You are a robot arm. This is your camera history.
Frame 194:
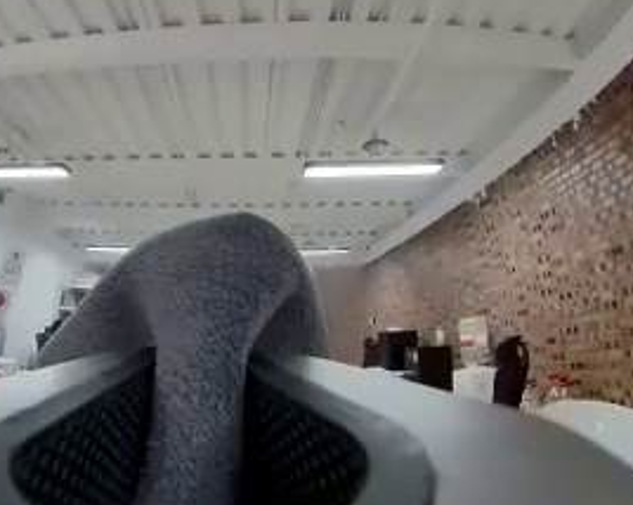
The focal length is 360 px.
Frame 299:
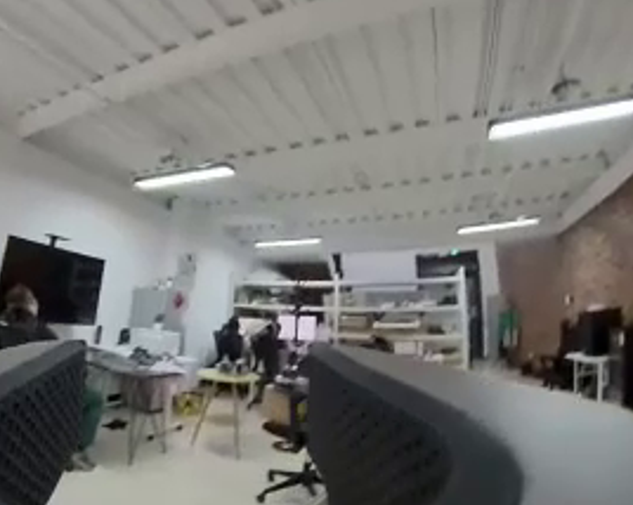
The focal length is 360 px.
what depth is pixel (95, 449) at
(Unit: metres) The camera is 2.56 meters from pixel (95, 449).
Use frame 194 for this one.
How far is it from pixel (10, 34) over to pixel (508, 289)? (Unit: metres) About 4.32 meters, straight-line.
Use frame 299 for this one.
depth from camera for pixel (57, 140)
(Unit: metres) Close to 2.88 meters.
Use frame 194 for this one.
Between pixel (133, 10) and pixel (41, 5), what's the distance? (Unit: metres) I'd say 0.57 meters.
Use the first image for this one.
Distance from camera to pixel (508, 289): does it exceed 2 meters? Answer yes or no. yes
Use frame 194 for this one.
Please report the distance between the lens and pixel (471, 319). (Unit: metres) The depth is 3.51 meters.
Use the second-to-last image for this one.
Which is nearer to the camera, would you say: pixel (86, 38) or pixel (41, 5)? Pixel (41, 5), it seems.
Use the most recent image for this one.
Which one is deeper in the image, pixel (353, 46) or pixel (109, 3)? Pixel (353, 46), by depth.
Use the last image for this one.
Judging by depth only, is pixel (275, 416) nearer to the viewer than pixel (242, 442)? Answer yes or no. yes
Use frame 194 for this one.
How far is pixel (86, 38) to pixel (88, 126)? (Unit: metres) Straight line: 1.15 meters.
